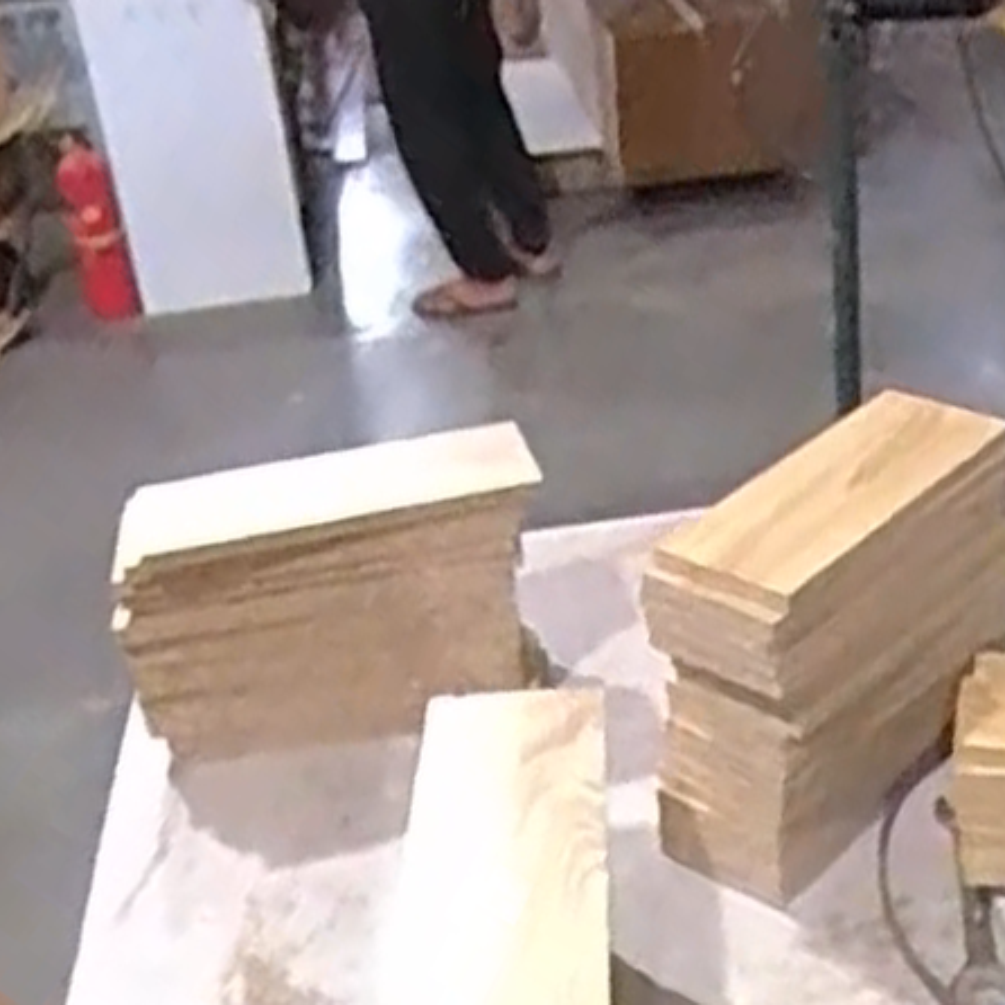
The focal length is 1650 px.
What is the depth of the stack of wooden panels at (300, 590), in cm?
109.1
